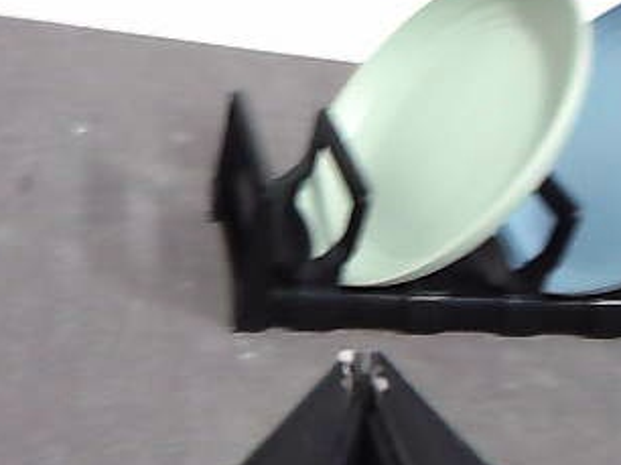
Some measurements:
Q1. what is distance between pixel (589, 82) and pixel (203, 242)
Use cm.
A1. 26.8 centimeters

Q2. How far off is pixel (429, 110) from whoever took this picture? Use cm.
A2. 53.4 centimeters

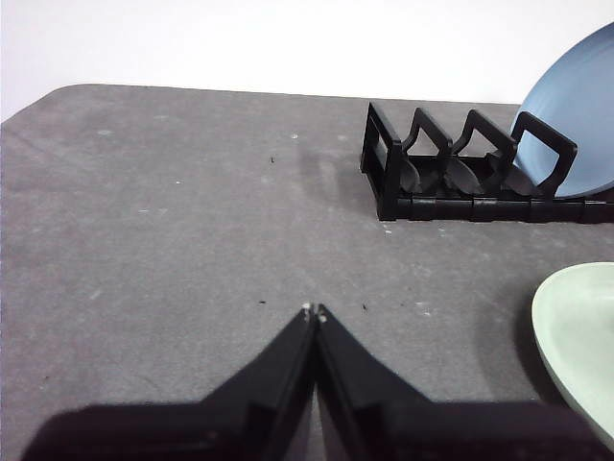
Q3. what is distance between pixel (326, 376) and pixel (28, 124)
Use cm.
A3. 61.8 centimeters

Q4. How far off is pixel (519, 128) from whoever took this picture? Use cm.
A4. 49.4 centimeters

